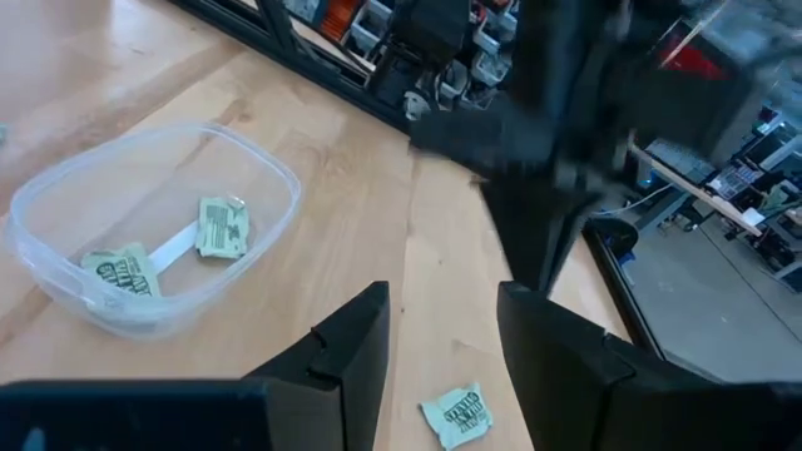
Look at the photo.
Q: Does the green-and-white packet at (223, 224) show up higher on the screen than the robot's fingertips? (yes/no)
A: yes
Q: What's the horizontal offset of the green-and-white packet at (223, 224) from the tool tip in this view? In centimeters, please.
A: 13.0 left
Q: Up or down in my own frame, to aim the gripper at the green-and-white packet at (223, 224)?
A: down
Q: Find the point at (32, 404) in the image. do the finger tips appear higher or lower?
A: higher
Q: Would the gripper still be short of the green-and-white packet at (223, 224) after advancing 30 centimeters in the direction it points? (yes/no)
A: no
